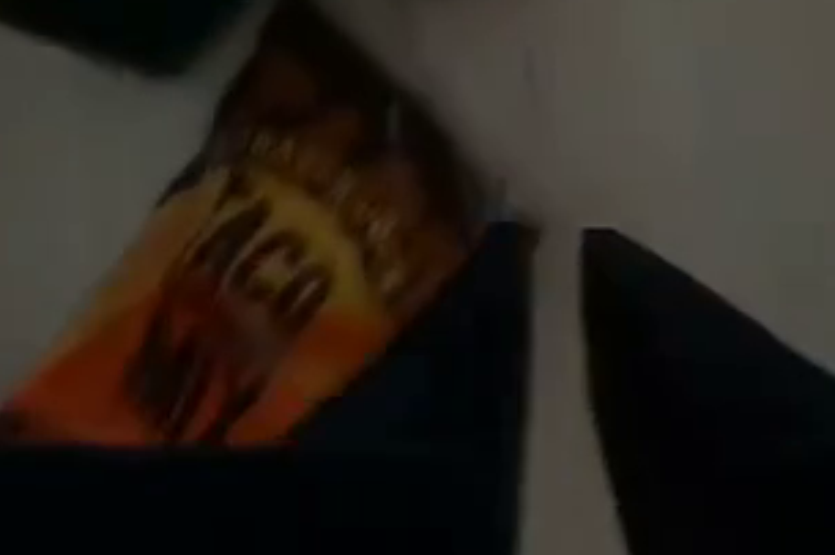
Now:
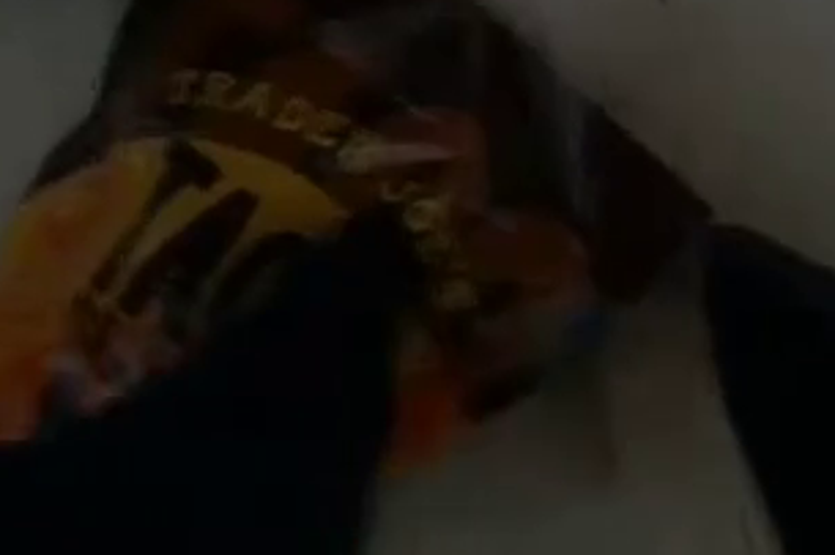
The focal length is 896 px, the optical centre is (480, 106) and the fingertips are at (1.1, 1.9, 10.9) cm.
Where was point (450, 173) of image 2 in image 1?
[396, 203]
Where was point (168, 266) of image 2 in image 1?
[217, 242]
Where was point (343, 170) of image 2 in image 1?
[334, 195]
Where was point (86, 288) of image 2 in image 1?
[181, 251]
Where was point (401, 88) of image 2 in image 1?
[374, 148]
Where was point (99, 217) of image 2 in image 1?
[192, 215]
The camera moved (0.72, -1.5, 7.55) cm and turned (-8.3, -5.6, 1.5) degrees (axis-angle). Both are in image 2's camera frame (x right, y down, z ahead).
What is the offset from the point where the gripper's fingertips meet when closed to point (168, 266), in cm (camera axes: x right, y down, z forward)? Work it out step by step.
Match in image 1: (217, 242)
Lens distortion: small
With the camera's turn undone = (217, 242) rotated by (8.3, 5.6, -1.5) degrees = (314, 115)
Shift in y = 115 − 266 = -151 px
Pixels from centre = 115 − 106 = 9 px
Depth = (focal length × move down − pixels from centre × move ahead) / shift = (896 × (-1.5) − 9 × 7.55) / (-151) = (-1344 − 67.95) / (-151) = -1411.95 / (-151) = 9.4 cm
Right of the camera = (x − centre x) × depth / focal length = (168 − 480) × 9.4 / 896 = -3.3 cm
Down from the camera = (y − centre y) × depth / focal length = (266 − 106) × 9.4 / 896 = 1.7 cm
From the fingertips = (right, down, depth) − fingertips = (-3.3, 1.7, 9.4) − (1.1, 1.9, 10.9) = (-4.4, -0.2, -1.5) cm
Between the fingers? maybe
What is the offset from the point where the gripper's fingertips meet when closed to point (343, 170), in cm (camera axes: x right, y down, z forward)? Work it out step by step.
Match in image 1: (334, 195)
Lens distortion: small
With the camera's turn undone = (334, 195) rotated by (8.3, 5.6, -1.5) degrees = (424, 67)
Shift in y = 67 − 170 = -103 px
Pixels from centre = 67 − 106 = -39 px
Depth = (focal length × move down − pixels from centre × move ahead) / shift = (896 × (-1.5) − (-39) × 7.55) / (-103) = (-1344 − (-294.45)) / (-103) = -1049.55 / (-103) = 10.2 cm
Right of the camera = (x − centre x) × depth / focal length = (343 − 480) × 10.2 / 896 = -1.6 cm
Down from the camera = (y − centre y) × depth / focal length = (170 − 106) × 10.2 / 896 = 0.7 cm
From the fingertips = (right, down, depth) − fingertips = (-1.6, 0.7, 10.2) − (1.1, 1.9, 10.9) = (-2.7, -1.2, -0.7) cm
Between the fingers? maybe
